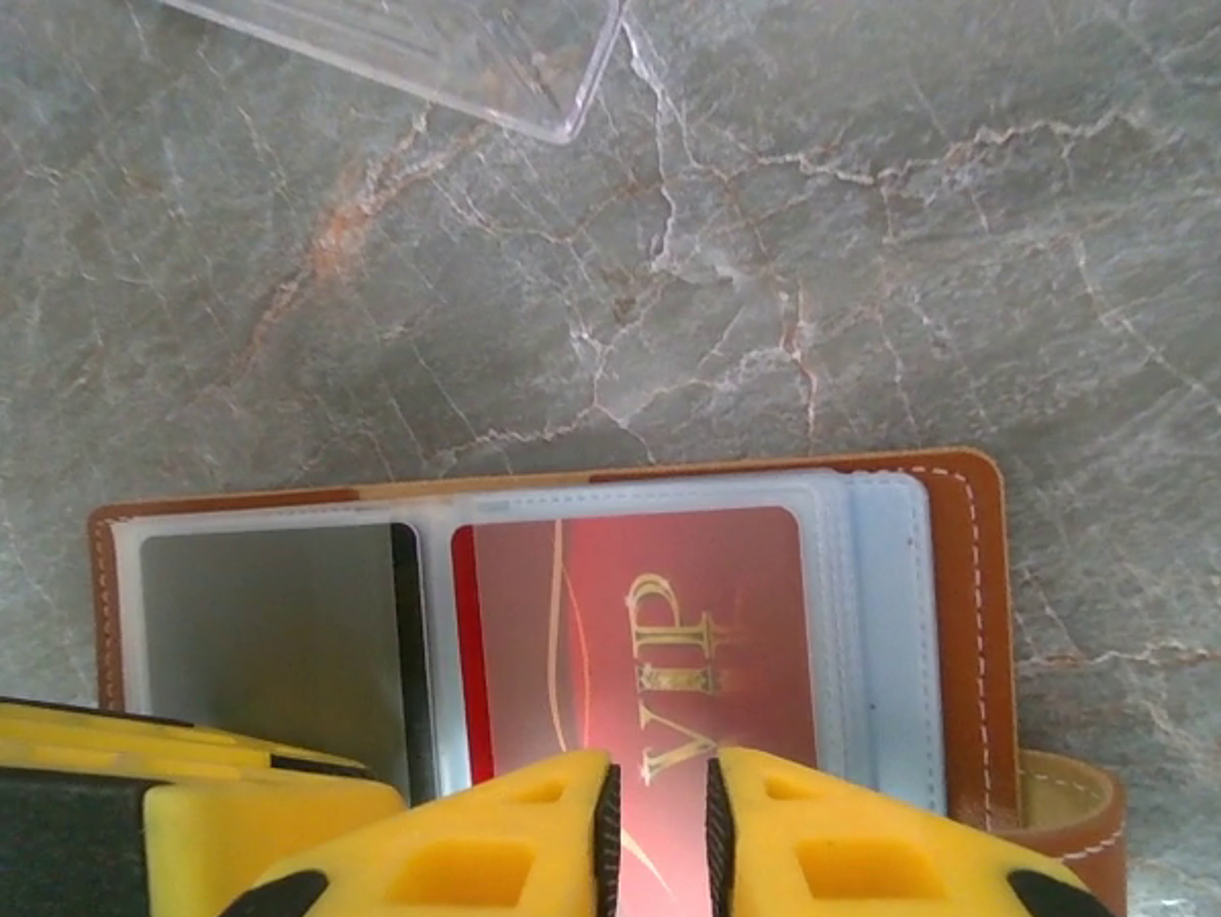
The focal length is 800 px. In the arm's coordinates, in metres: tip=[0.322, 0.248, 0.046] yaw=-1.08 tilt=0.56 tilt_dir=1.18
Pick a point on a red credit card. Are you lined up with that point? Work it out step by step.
Red credit card: pixel (633, 613)
Spot straight below the gripper: (707, 739)
Error right in the picture ≈ -0.010 m
Error up in the picture ≈ 0.017 m
Picture right, in the arm's axes = (cos(yaw), sin(yaw)) = (cos(-1.08), sin(-1.08)) = (0.471, -0.882)
Picture up, in the arm's axes = (-sin(yaw), cos(yaw)) = (0.882, 0.471)
Move = error right × picture right + error up × picture up = -0.010 × (0.471, -0.882) + 0.017 × (0.882, 0.471) = (0.010, 0.017) m
Target = tip + move = (0.322, 0.248) + (0.010, 0.017) = (0.332, 0.265) m
Length of the move = √(0.010² + 0.017²) = 0.01972 m
Lined up (within 0.02 m)? 0.01972 < 0.02, so yes
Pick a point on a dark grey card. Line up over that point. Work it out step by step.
Dark grey card: pixel (266, 613)
Spot straight below the gripper: (707, 739)
Error right in the picture ≈ -0.076 m
Error up in the picture ≈ 0.012 m
Picture right, in the arm's axes = (cos(yaw), sin(yaw)) = (cos(-1.08), sin(-1.08)) = (0.471, -0.882)
Picture up, in the arm's axes = (-sin(yaw), cos(yaw)) = (0.882, 0.471)
Move = error right × picture right + error up × picture up = -0.076 × (0.471, -0.882) + 0.012 × (0.882, 0.471) = (-0.025, 0.073) m
Target = tip + move = (0.322, 0.248) + (-0.025, 0.073) = (0.297, 0.321) m
Length of the move = √((-0.025)² + 0.073²) = 0.077 m
Lined up to begin with (within 0.02 m)? 0.077 ≥ 0.02, so no
